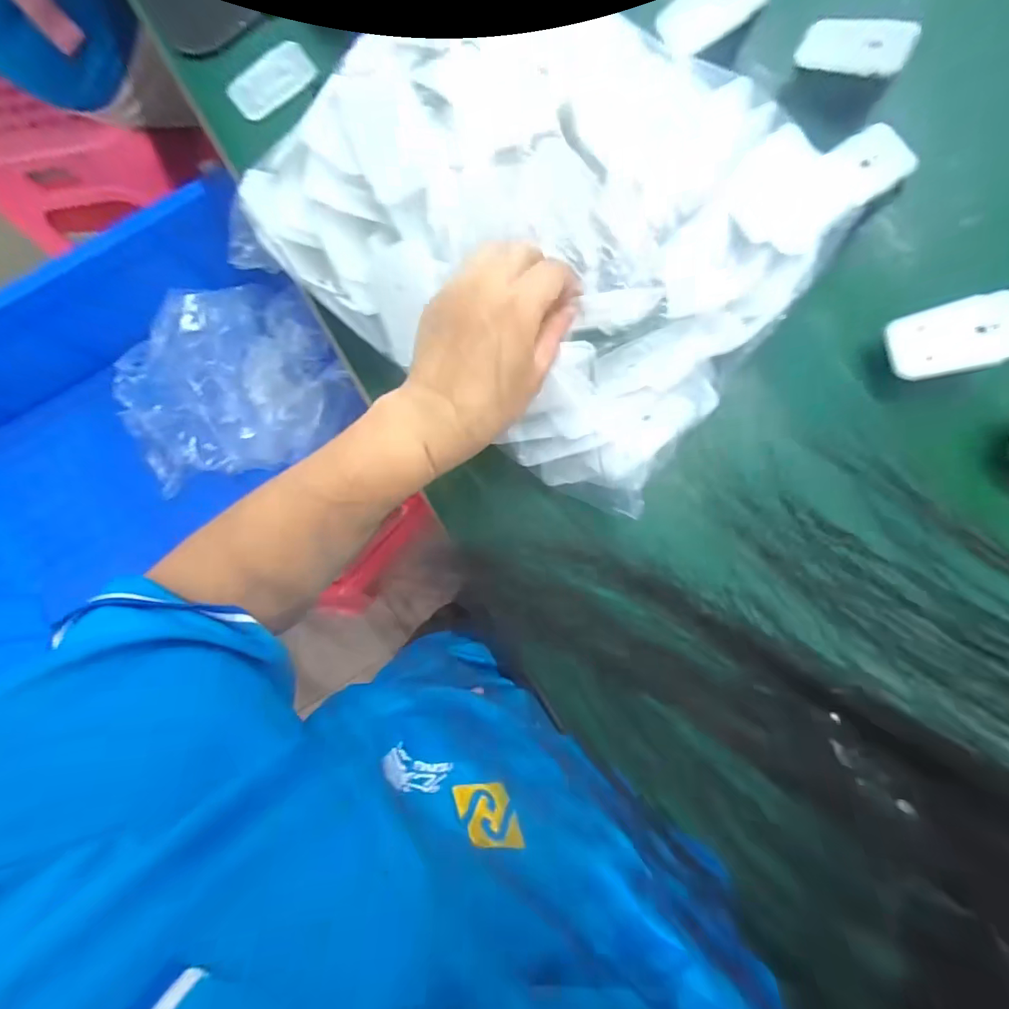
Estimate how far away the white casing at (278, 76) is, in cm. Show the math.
Edge pixels: (236, 109), (307, 54)
Actual size ≈ 7.4 cm
Size in pixels = sqrt((307 - 236)^2 + (109 - 54)^2) = 90 px
Focal length ≈ 480 px
Distance from the camera = focal length * actual size / size in pixels = 480 * 7.4 / 90 = 39.5 cm
